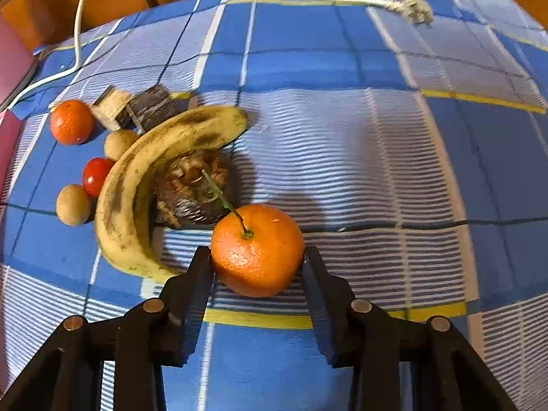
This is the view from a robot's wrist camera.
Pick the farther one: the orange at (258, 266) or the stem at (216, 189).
stem
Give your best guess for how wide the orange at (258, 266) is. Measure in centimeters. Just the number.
3.9
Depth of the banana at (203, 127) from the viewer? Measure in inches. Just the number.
6.2
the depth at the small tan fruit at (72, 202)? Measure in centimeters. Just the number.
14.4
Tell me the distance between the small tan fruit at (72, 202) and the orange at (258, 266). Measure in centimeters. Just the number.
12.4
